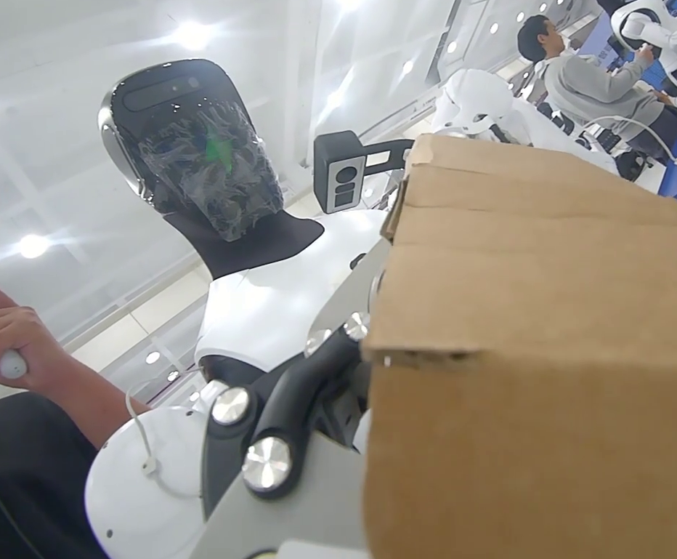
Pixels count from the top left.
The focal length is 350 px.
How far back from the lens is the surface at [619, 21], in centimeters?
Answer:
146.1 cm
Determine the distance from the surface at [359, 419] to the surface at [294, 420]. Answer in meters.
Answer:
0.022 m
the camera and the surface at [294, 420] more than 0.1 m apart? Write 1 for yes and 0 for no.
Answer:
0
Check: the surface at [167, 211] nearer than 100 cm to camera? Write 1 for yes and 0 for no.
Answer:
1
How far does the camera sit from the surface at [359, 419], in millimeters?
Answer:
89 mm
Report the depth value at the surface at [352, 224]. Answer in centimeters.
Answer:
44.8 cm
